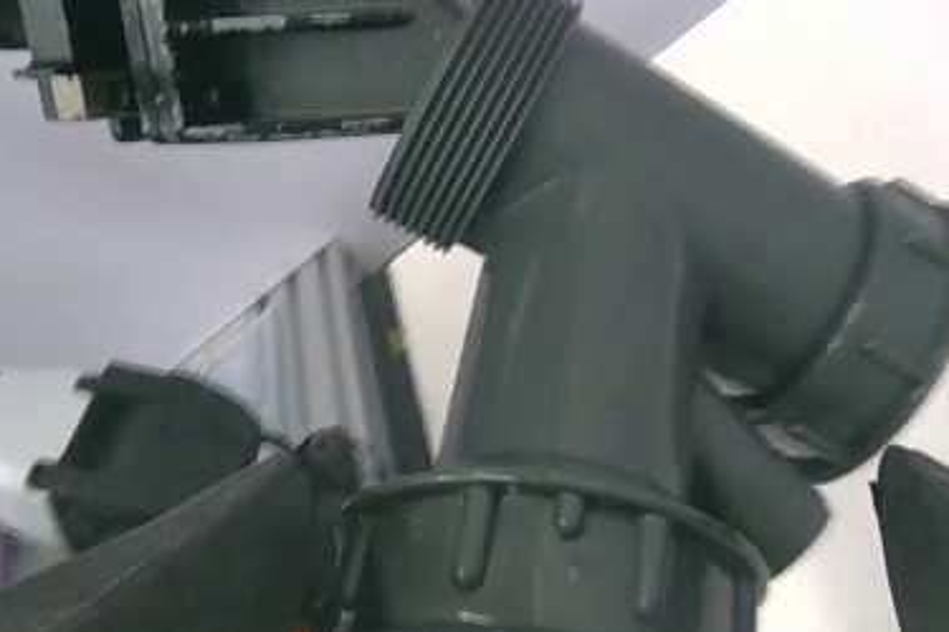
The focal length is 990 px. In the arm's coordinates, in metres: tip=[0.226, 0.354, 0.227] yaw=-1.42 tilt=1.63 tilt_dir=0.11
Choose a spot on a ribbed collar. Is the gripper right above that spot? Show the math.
Ribbed collar: pixel (545, 572)
Spot straight below the gripper: (598, 473)
Gap right in the picture ≈ -0.001 m
Gap up in the picture ≈ -0.022 m
Picture right, in the arm's axes = (cos(yaw), sin(yaw)) = (cos(-1.42), sin(-1.42)) = (0.150, -0.989)
Picture up, in the arm's axes = (-sin(yaw), cos(yaw)) = (0.989, 0.150)
Move = gap right × picture right + gap up × picture up = -0.001 × (0.150, -0.989) + (-0.022) × (0.989, 0.150) = (-0.022, -0.002) m
Goal = tip + move = (0.226, 0.354) + (-0.022, -0.002) = (0.204, 0.352) m
Length of the move = √((-0.022)² + (-0.002)²) = 0.022 m
Lined up (within 0.02 m)? 0.022 ≥ 0.02, so no
